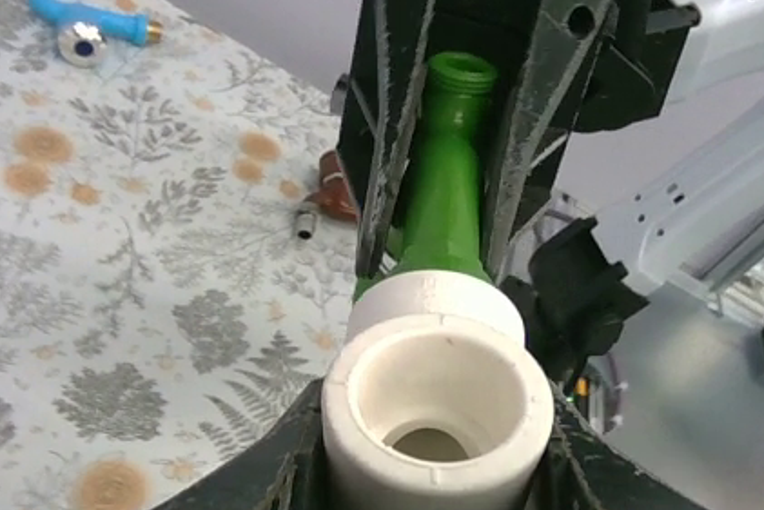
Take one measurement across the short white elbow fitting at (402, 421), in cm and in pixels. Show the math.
True size ~ 3.2 cm
Edge pixels: (324, 394), (534, 467)
Size in pixels = sqrt((534 - 324)**2 + (467 - 394)**2) = 222 px
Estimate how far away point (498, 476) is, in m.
0.095
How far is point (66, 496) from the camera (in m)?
0.393
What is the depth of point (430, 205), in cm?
16.9
